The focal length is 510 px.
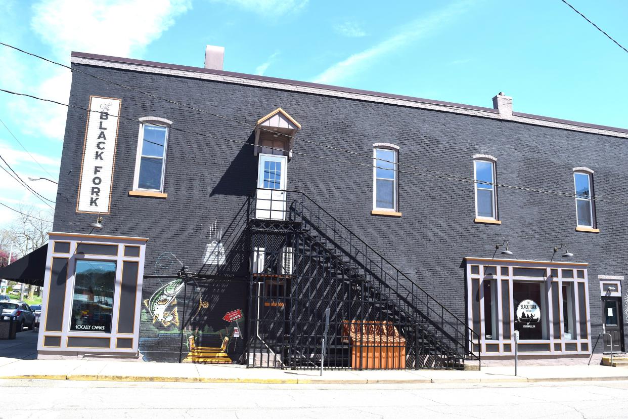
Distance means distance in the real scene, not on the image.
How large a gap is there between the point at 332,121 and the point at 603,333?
40.0 feet

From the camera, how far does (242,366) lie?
45.0ft

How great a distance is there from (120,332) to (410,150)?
34.7ft

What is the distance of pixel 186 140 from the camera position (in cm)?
1518

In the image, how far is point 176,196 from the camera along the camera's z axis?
14.8m

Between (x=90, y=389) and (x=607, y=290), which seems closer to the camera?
(x=90, y=389)

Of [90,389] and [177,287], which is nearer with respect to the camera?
[90,389]

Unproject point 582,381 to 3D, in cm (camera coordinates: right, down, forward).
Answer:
(757, 483, 1428)

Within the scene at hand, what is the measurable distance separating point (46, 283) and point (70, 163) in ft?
11.1

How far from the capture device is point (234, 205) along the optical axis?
49.8ft

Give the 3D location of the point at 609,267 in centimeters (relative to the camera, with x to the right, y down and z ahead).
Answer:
(1089, 215, 1869)

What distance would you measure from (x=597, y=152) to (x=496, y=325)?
322 inches

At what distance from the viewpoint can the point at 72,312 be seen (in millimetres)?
13508

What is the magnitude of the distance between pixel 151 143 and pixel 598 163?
642 inches

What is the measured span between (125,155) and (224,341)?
240 inches

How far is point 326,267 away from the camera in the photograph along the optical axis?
49.2 ft

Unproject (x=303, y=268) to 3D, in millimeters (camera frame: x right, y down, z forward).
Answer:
(-307, 1664, 14328)

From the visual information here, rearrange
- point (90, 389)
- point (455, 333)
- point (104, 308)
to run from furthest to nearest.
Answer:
1. point (455, 333)
2. point (104, 308)
3. point (90, 389)

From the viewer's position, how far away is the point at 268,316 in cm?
1463

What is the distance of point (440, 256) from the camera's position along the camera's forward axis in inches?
660

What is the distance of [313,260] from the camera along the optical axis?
14.8m

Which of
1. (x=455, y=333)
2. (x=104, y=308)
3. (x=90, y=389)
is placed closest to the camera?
(x=90, y=389)

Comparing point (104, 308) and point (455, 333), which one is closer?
point (104, 308)
